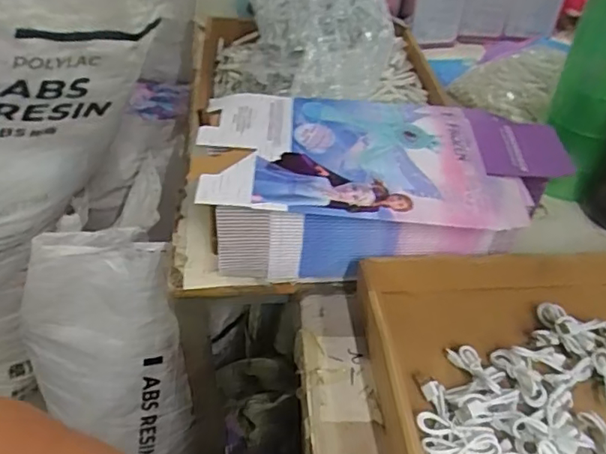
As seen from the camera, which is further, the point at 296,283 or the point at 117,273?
the point at 117,273

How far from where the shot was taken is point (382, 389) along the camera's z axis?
54.1cm

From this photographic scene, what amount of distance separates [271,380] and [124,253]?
275mm

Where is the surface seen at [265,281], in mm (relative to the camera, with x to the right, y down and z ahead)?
(-40, 60, 629)

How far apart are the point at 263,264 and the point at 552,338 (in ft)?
1.040

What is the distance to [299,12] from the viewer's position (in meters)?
0.890

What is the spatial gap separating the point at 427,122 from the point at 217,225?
280mm

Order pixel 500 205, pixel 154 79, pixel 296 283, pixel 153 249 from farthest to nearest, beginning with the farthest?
pixel 154 79
pixel 153 249
pixel 296 283
pixel 500 205

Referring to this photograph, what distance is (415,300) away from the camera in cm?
65.2

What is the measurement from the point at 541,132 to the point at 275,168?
1.125 ft

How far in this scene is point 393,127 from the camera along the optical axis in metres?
0.661

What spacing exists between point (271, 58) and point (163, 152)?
0.924 ft

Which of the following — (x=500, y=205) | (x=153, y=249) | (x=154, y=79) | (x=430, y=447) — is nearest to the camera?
(x=430, y=447)

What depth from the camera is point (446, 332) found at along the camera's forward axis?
689mm

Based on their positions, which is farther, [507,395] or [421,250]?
[421,250]

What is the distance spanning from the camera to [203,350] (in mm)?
721

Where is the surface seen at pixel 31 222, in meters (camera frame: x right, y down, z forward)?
(-0.463, -0.007, 1.004)

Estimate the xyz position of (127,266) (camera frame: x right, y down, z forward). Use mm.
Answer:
(-236, 54, 785)

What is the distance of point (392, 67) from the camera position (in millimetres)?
1028

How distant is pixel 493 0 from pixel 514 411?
94.1cm

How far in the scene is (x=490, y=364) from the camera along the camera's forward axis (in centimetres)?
56.3

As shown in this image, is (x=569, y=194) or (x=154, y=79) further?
(x=154, y=79)

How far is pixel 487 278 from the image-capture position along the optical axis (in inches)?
25.25
